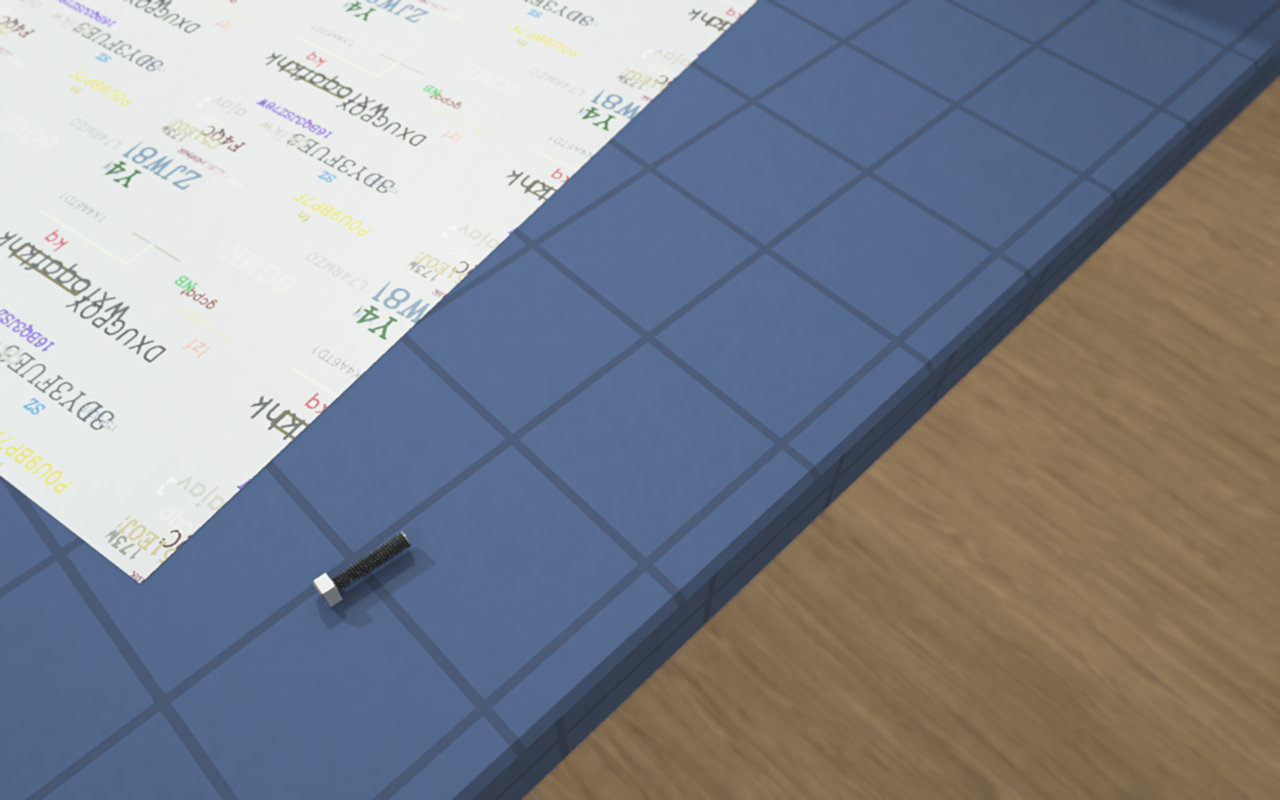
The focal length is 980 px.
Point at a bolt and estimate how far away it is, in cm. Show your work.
Pixel: (359, 569)
Endpoints: (320, 595), (406, 537)
Size in pixels = √((406 - 320)² + (595 - 537)²) = 104 px
True size ≈ 2.0 cm
Distance from the camera = focal length × true size / size in pixels = 980 × 2.0 / 104 = 18.8 cm
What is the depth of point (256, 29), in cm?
31.0
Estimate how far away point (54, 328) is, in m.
0.239
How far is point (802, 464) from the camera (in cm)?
21.9
